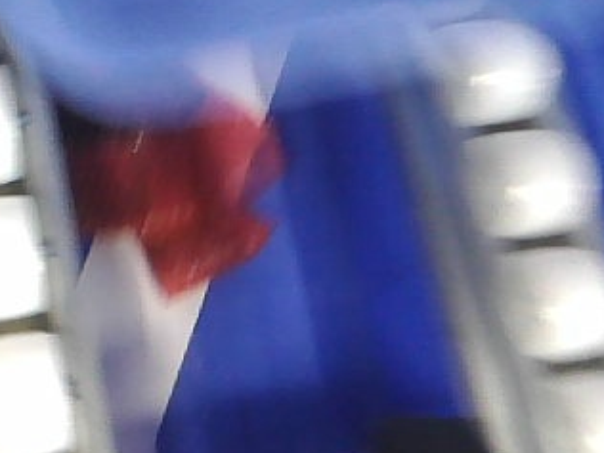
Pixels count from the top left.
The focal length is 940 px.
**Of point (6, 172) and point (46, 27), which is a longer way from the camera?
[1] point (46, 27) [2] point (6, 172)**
2

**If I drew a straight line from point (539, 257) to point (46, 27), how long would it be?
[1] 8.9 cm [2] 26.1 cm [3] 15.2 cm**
3

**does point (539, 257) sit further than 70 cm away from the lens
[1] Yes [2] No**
2

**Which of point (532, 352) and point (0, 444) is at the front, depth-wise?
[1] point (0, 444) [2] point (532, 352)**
1

